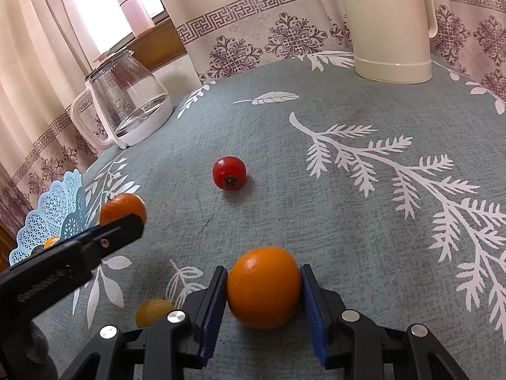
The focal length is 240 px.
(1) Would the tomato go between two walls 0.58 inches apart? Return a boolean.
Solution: False
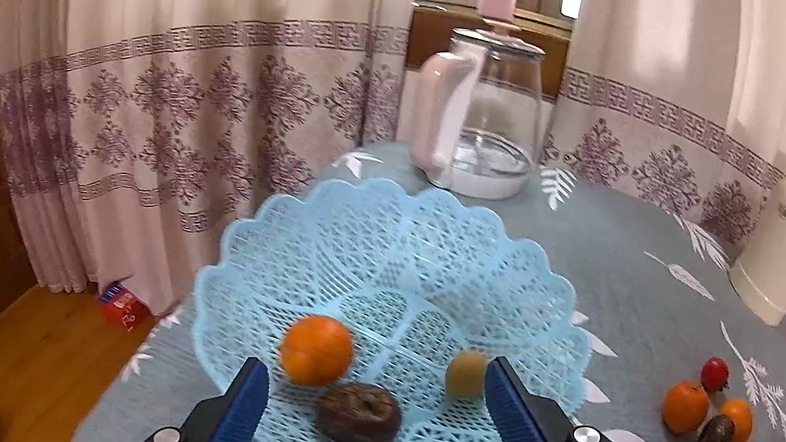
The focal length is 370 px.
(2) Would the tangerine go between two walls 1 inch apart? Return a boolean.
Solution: False
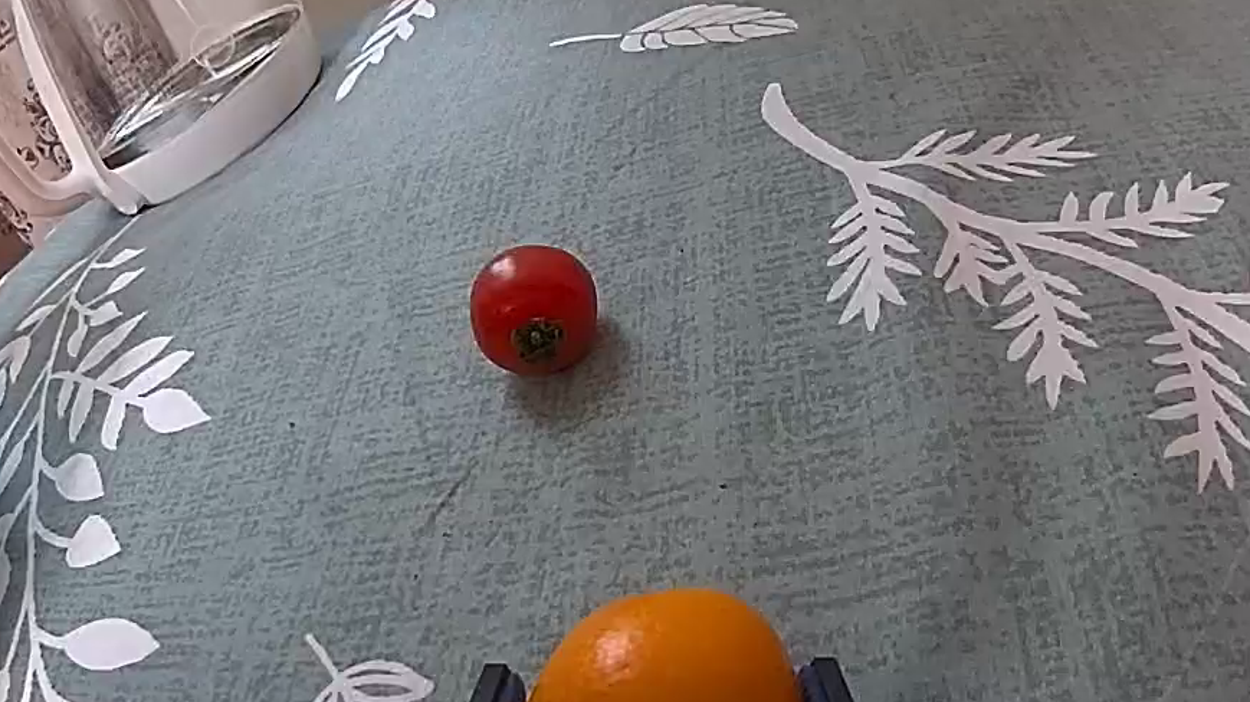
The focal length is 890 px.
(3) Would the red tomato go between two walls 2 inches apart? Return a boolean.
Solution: True
